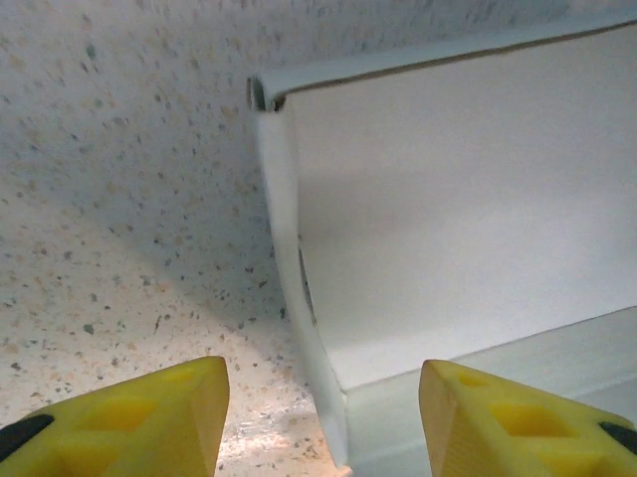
(1) How much more must the gripper move forward for its fingers to be level with the white paper box located at column 452, row 179?
Solution: around 9.0 cm
(2) If I want the fingers aimed exactly at the white paper box located at column 452, row 179, how do I shift them without going forward?
Solution: right: 5.3 cm; up: 2.1 cm
